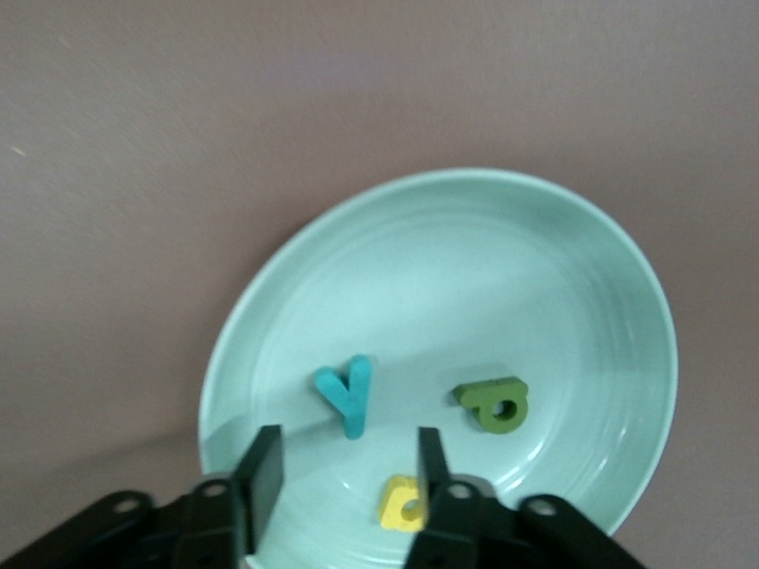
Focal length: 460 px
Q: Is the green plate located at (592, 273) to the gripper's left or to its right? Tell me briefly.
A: Hmm, right.
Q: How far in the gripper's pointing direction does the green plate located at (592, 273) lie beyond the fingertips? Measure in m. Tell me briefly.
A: I'd say 0.036 m.
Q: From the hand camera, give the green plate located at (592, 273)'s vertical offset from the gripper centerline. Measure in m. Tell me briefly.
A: A correction of 0.061 m up.
